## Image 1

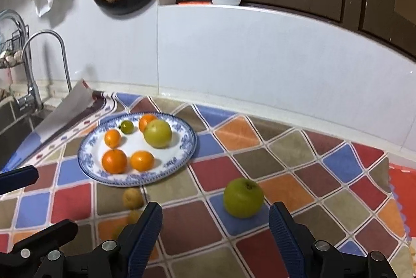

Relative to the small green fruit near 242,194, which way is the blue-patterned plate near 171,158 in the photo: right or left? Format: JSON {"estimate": "left"}
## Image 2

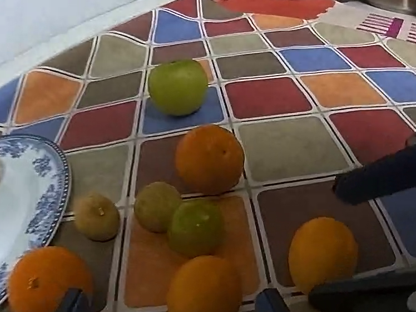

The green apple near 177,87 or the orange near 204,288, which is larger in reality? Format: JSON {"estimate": "green apple"}
